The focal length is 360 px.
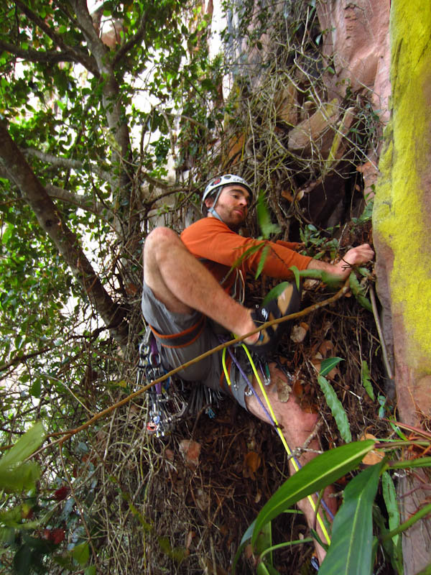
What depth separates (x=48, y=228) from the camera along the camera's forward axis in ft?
7.95

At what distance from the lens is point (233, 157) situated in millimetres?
2891

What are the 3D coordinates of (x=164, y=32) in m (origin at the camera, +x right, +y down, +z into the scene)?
(-0.44, -2.23, 3.16)

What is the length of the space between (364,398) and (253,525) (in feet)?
2.34

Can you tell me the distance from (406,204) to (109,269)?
2.06 metres

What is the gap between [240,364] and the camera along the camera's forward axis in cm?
182

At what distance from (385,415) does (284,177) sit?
1.74 metres

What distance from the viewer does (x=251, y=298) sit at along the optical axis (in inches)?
85.0

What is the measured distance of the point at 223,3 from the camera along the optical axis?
3.66 metres

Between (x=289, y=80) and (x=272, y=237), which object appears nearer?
(x=272, y=237)

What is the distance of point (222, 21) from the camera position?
464cm

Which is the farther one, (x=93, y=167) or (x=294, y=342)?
(x=93, y=167)

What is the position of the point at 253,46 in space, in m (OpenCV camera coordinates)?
(0.34, -2.15, 3.22)

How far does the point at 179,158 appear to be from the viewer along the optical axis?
3.23 m

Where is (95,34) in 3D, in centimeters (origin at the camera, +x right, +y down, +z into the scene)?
(-111, -234, 334)

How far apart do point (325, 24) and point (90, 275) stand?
2.65 meters

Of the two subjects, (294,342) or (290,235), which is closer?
(294,342)

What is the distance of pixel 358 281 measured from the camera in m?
1.70

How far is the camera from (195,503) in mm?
2053

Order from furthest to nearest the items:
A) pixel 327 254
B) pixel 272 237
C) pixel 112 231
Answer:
pixel 112 231, pixel 272 237, pixel 327 254

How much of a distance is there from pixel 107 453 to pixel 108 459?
39mm

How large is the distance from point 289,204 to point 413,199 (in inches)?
50.7

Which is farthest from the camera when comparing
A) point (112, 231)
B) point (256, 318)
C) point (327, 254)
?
point (112, 231)
